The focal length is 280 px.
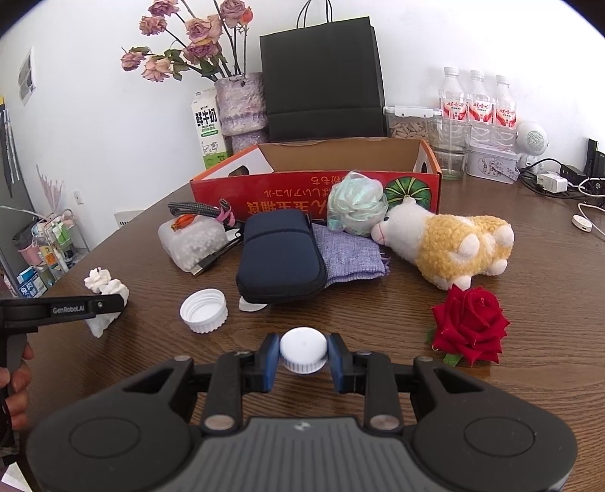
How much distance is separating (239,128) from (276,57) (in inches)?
7.41

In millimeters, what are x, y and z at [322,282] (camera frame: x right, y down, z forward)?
(14, 7, 213)

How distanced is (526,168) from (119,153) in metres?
1.359

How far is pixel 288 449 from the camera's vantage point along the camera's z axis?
0.048m

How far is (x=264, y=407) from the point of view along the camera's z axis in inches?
6.33

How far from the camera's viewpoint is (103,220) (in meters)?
1.203

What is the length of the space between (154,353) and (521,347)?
11.49 inches

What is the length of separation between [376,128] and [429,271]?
0.400 metres

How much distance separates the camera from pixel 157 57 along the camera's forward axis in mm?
431

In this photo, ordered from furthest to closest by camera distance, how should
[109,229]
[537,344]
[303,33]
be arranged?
[109,229] > [303,33] > [537,344]

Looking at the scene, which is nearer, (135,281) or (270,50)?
(135,281)

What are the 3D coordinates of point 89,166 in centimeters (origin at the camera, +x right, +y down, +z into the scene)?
(-105.1, -52.3, 100.8)

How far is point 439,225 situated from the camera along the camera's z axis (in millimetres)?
203

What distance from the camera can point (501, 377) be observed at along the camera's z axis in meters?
0.145

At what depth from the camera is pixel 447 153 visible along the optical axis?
1.378 feet

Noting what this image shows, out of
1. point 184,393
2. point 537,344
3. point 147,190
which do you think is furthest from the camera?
point 147,190

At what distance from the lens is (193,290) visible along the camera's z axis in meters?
0.271

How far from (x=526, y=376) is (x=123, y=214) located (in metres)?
1.434

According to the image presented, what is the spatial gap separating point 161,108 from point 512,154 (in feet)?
3.232

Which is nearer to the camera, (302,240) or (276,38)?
(302,240)

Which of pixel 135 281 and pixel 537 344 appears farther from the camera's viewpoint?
pixel 135 281

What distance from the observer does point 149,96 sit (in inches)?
27.98

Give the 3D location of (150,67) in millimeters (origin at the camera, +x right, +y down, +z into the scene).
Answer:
(-340, -454, 428)
